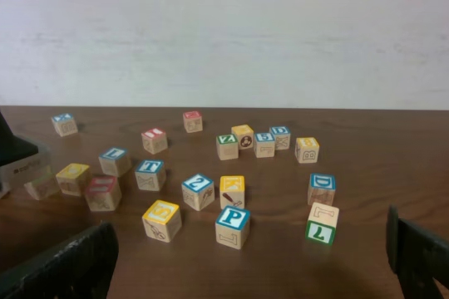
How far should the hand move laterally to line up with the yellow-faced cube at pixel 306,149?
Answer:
About 88 millimeters to the right.
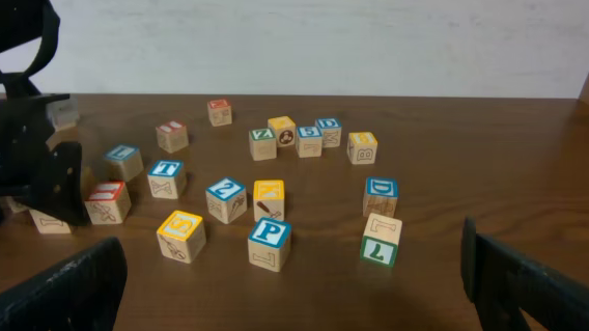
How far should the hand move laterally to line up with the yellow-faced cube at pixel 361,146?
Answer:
About 88 millimeters to the right.
